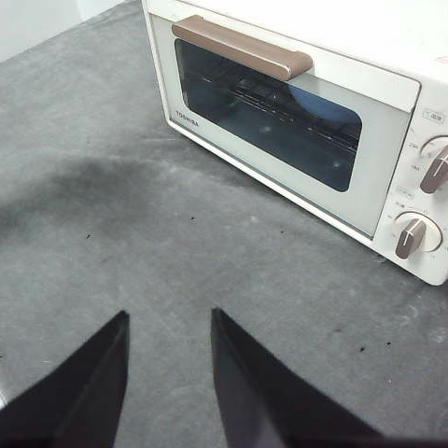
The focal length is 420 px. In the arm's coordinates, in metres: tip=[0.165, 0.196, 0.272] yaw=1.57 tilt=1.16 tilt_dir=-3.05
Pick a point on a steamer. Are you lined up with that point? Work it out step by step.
Steamer: pixel (384, 57)
Going straight down, the gripper lands: below the image
Gap right in the image ≈ 0.132 m
Gap up in the image ≈ 0.204 m
Image right, in the arm's axes = (cos(yaw), sin(yaw)) = (cos(1.57), sin(1.57)) = (0.001, 1.000)
Image up, in the arm's axes = (-sin(yaw), cos(yaw)) = (-1.000, 0.001)
Move = gap right · image right + gap up · image up = 0.132 · (0.001, 1.000) + 0.204 · (-1.000, 0.001) = (-0.204, 0.132) m
Goal = tip + move = (0.165, 0.196) + (-0.204, 0.132) = (-0.039, 0.328) m
Length of the move = √((-0.204)² + 0.132²) = 0.243 m
Lined up (within 0.02 m)? 0.243 ≥ 0.02, so no
